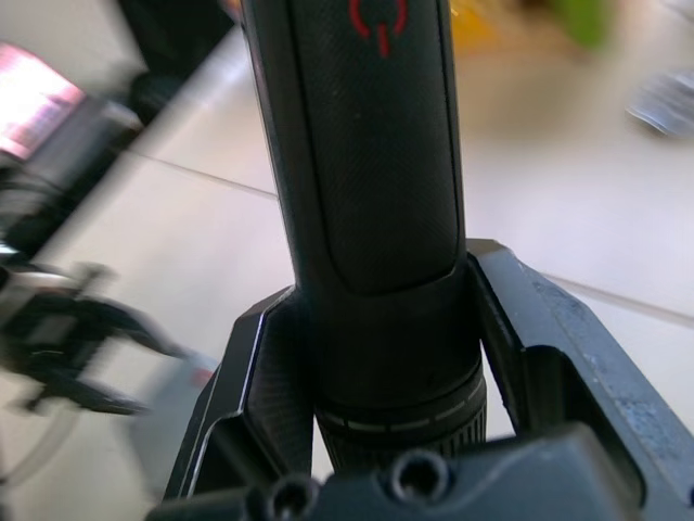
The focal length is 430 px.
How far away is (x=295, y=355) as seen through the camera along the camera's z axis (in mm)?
80

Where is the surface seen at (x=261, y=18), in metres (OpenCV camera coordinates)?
(-0.012, -0.034, 0.059)

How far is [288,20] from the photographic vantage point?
2.29 inches

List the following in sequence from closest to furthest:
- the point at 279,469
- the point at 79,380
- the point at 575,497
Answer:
the point at 575,497 → the point at 279,469 → the point at 79,380

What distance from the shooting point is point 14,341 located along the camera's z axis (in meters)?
0.27

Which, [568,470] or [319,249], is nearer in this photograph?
[568,470]

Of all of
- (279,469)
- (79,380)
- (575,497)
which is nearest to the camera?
(575,497)

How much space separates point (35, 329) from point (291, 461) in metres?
0.29

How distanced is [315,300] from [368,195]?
21mm

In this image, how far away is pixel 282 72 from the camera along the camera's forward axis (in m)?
0.06

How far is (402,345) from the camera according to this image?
0.07 meters

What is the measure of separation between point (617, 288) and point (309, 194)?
0.754 feet

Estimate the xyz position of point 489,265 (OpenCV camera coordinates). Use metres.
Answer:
(0.024, 0.001, 0.073)

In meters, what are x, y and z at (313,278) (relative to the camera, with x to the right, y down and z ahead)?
(-0.006, 0.004, 0.073)

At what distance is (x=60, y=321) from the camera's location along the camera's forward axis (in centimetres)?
29.0

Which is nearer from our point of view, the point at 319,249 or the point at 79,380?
the point at 319,249

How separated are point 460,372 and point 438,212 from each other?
0.100 ft

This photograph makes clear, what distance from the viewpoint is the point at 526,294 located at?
65 mm

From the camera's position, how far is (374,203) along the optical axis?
65mm

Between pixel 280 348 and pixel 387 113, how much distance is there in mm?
43

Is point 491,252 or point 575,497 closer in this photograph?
point 575,497

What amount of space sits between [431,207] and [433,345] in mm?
25

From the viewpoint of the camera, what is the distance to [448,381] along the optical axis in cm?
7.7
